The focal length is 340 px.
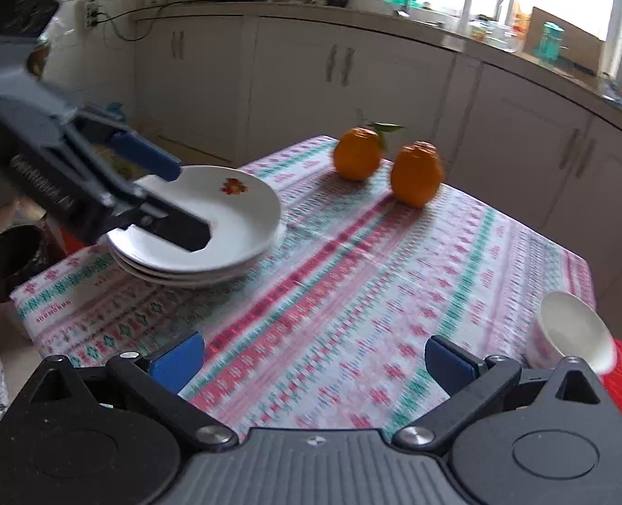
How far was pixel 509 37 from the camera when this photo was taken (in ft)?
2.697

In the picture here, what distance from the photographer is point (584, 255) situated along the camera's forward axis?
0.904 meters

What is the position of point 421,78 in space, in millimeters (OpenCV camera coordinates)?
(346, -549, 941)

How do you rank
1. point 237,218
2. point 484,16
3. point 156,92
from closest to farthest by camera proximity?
point 237,218 → point 484,16 → point 156,92

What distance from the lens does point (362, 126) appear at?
44.69 inches

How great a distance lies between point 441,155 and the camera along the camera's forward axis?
3.422ft

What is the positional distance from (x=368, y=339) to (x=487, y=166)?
0.930 metres

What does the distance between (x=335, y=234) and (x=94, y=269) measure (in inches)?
10.67

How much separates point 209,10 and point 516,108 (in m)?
1.240

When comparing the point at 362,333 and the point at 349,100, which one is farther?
the point at 349,100

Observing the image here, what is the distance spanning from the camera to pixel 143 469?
42 millimetres

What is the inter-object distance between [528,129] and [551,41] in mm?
435

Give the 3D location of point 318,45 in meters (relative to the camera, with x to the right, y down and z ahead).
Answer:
(0.024, -0.723, 1.044)

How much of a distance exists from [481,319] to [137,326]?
0.333m

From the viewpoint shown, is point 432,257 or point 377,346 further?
point 432,257

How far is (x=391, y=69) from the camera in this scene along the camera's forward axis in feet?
3.192

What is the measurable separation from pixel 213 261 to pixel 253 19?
1.195 m

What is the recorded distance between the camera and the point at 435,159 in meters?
0.439

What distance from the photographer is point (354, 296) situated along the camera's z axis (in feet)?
1.073

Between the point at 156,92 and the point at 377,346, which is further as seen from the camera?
the point at 156,92

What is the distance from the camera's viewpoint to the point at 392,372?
0.868ft

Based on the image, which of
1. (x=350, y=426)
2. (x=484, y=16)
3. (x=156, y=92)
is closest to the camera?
(x=350, y=426)

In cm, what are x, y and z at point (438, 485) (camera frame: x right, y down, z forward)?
(2.0, 3.6, 4.1)
